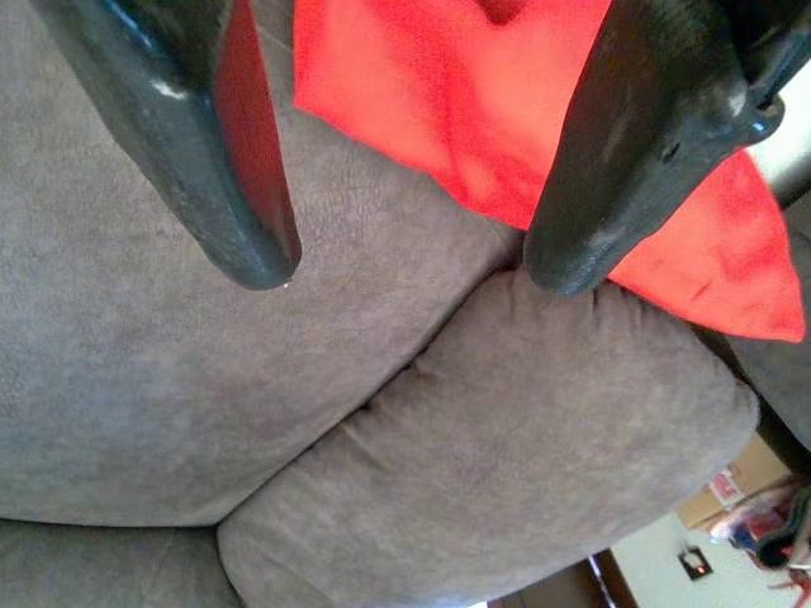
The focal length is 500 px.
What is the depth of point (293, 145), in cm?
29.0
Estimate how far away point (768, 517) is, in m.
0.916
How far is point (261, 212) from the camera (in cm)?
7.7
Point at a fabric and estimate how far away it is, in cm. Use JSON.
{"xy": [555, 418], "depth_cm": 35.4}
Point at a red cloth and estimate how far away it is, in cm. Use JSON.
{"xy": [458, 88], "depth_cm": 19.9}
